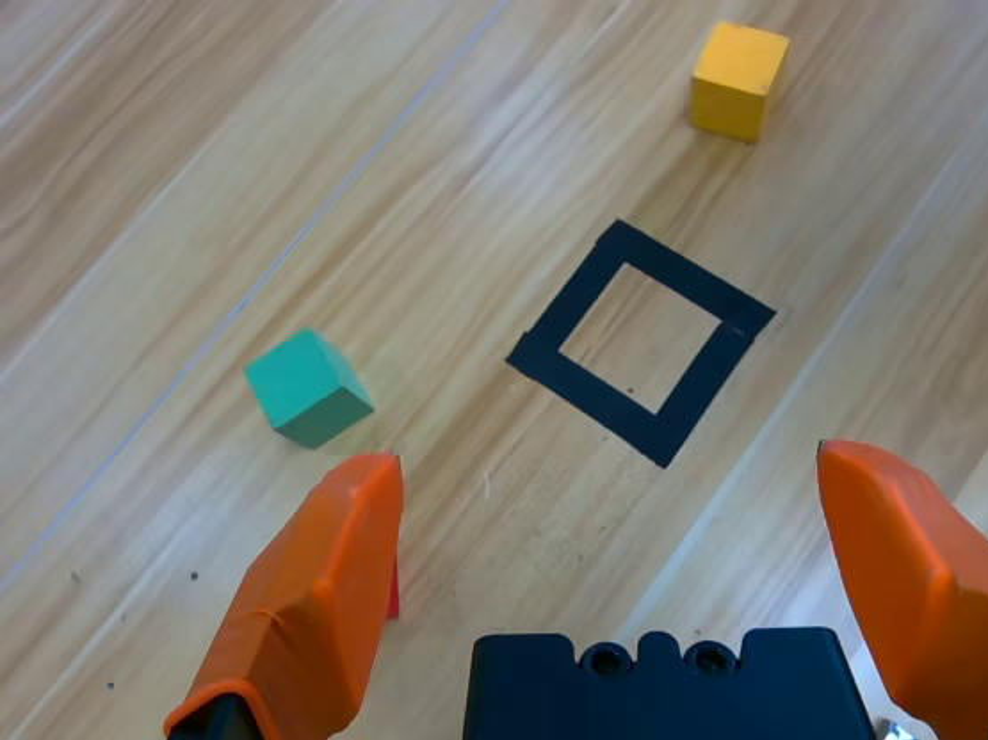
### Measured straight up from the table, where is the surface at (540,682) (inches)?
Roughly 10.4 inches

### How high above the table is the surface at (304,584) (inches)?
Roughly 9.9 inches

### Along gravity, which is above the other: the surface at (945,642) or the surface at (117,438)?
The surface at (945,642)

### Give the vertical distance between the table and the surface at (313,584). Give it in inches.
Roughly 9.9 inches

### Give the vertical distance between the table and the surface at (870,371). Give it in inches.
Roughly 0.0 inches

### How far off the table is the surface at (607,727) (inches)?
Roughly 10.5 inches

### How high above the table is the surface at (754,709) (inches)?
Roughly 10.4 inches

